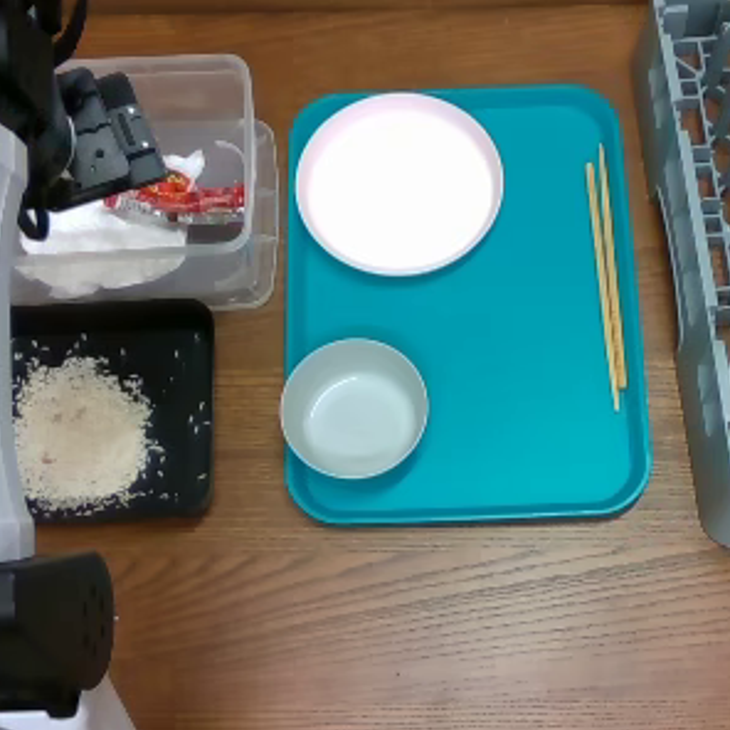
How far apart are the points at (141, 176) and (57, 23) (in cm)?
11.9
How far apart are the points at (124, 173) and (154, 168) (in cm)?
2.7
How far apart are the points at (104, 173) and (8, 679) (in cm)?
28.6
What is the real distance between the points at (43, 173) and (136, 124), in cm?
9.2
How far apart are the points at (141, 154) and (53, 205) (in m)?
0.061
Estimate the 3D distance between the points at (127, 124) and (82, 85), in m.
0.034
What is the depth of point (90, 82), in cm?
63.2
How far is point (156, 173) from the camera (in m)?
0.658
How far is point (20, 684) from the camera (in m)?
0.489
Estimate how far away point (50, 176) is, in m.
0.593
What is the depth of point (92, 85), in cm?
63.2
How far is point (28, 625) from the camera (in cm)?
43.1
